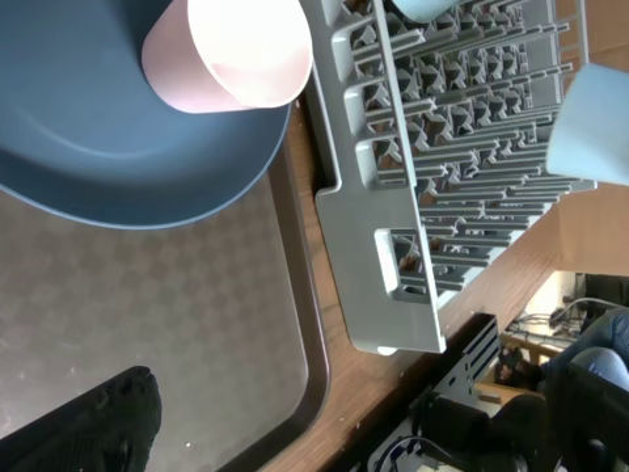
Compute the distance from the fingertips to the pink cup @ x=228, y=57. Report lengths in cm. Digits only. 18.0
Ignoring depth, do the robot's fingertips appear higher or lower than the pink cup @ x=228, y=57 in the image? lower
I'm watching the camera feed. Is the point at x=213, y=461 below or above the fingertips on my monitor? below
